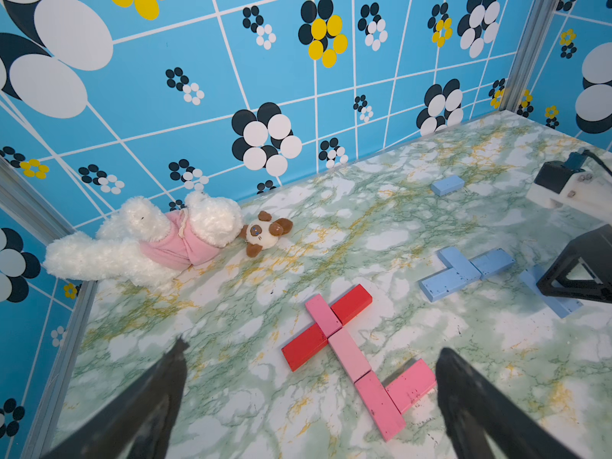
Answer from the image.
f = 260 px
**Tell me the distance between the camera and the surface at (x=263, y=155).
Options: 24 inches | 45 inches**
24 inches

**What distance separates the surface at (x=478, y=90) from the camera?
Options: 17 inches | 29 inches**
29 inches

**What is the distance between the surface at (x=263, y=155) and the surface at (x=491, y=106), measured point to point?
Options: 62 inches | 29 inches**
29 inches

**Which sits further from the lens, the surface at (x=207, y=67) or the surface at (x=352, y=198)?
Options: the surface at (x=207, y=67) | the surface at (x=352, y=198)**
the surface at (x=352, y=198)

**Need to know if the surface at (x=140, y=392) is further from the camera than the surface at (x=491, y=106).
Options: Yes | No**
No

